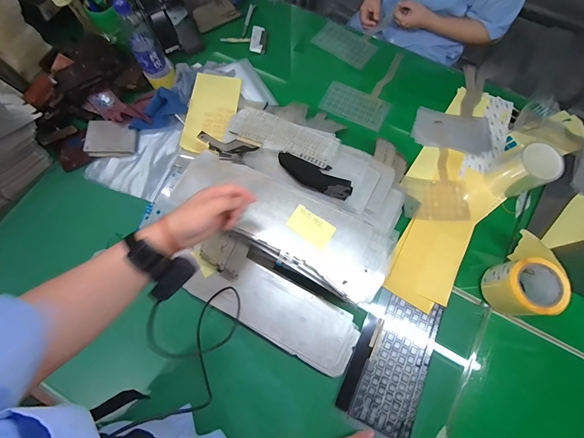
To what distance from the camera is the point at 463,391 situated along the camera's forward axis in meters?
0.603

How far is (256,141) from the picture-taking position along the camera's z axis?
0.640m

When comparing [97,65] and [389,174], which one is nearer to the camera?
[389,174]

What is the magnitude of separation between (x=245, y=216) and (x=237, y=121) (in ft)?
0.819

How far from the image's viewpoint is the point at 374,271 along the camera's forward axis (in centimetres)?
55.5

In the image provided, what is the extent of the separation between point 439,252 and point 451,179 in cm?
19.6

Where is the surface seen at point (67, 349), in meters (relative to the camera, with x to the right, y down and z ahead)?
(-0.282, 0.164, 0.365)

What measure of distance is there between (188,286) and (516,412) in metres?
1.007

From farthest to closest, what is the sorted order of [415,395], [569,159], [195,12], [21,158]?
1. [195,12]
2. [569,159]
3. [21,158]
4. [415,395]

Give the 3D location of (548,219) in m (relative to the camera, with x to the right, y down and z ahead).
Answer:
(0.676, 0.001, 0.764)

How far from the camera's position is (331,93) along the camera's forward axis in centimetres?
83.4

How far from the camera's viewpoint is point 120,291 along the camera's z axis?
39.1cm

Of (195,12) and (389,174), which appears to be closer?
(389,174)

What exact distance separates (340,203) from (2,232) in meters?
0.820

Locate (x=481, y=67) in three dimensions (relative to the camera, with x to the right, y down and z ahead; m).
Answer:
(1.124, -0.896, 1.723)

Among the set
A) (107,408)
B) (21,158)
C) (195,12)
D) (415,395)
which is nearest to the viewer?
(107,408)

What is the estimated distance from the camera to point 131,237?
1.314 ft

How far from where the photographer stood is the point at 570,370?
77.5 centimetres

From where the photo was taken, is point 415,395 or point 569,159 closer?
point 415,395

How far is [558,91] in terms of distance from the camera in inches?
68.53

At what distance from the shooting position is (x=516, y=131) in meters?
0.794

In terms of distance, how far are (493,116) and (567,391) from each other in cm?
76.0

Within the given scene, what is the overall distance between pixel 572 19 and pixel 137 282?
100.13 inches
